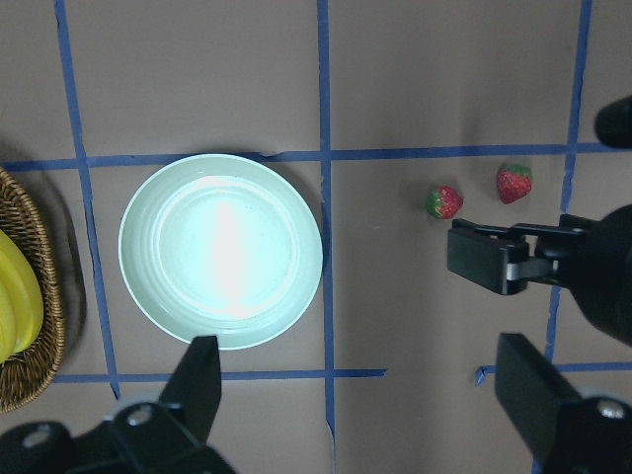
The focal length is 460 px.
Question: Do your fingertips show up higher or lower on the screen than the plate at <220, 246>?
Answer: The fingertips are lower in the photo.

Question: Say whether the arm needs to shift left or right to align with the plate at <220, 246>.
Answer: The lateral correction needed for the plate at <220, 246> is to the left.

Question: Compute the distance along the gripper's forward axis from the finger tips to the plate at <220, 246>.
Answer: The approach-axis offset between the TCP and the plate at <220, 246> is 300 millimetres.

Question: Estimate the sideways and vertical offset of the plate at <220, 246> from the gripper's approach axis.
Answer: The alignment correction needed for the plate at <220, 246> in the gripper frame is 122 millimetres to the left and 35 millimetres down.

